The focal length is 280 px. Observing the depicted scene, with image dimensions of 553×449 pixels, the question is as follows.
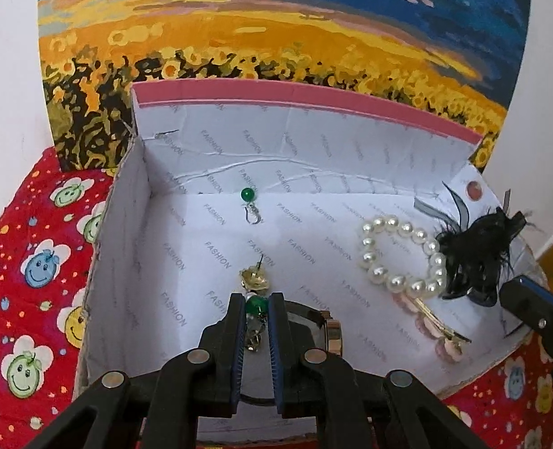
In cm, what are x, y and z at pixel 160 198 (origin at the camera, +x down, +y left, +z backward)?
(-2.0, 8.6, -19.4)

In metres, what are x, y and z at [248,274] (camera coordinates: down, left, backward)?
(0.029, 0.016, -0.156)

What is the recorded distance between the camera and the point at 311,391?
0.069 meters

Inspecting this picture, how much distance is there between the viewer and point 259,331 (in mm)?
136

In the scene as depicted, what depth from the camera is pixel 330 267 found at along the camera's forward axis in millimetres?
176

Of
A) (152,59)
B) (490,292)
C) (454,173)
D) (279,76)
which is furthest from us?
(454,173)

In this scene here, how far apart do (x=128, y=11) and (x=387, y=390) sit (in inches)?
10.09

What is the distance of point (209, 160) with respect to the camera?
0.184m

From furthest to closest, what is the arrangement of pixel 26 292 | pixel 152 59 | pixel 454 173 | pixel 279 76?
pixel 454 173 > pixel 279 76 > pixel 152 59 > pixel 26 292

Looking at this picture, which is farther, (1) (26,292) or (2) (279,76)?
(2) (279,76)

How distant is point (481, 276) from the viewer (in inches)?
5.79

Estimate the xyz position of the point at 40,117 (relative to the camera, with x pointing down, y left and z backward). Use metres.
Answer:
(-0.123, 0.259, -0.208)

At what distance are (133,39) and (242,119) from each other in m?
0.111

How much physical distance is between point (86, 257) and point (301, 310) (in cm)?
14.0

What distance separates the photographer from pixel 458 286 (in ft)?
0.517

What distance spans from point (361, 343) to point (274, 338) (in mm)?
78

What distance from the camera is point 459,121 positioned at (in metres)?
0.246

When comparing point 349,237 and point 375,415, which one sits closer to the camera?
point 375,415

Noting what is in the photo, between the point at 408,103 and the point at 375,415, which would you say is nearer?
the point at 375,415

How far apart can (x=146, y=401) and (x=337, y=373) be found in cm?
5.6

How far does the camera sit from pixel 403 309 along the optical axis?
0.161 m

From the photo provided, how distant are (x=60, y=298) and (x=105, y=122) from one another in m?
0.145

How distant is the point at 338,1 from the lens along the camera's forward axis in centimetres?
15.9
